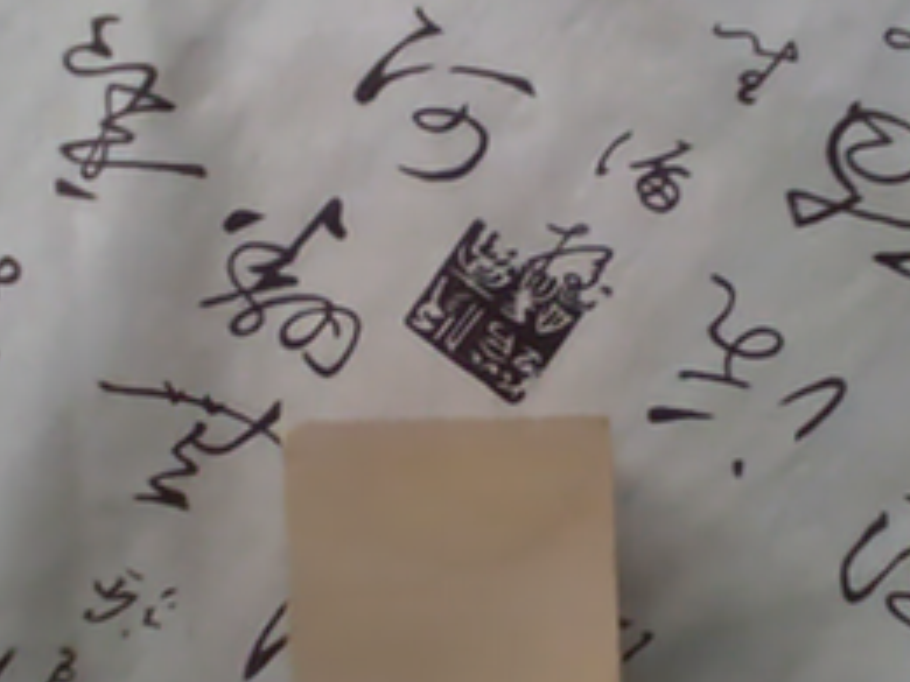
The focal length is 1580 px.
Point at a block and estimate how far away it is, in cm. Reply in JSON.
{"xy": [453, 627], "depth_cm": 28.6}
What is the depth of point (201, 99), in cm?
34.2
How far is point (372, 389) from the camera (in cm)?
34.3
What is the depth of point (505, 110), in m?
0.347
